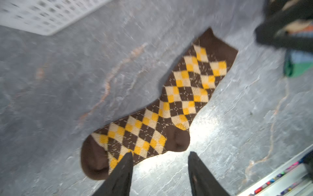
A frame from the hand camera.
Horizontally, the dark-brown argyle sock at x=169, y=108 is offset from the gripper to the right.
In camera coordinates, the dark-brown argyle sock at x=169, y=108 has a depth of 19 centimeters.
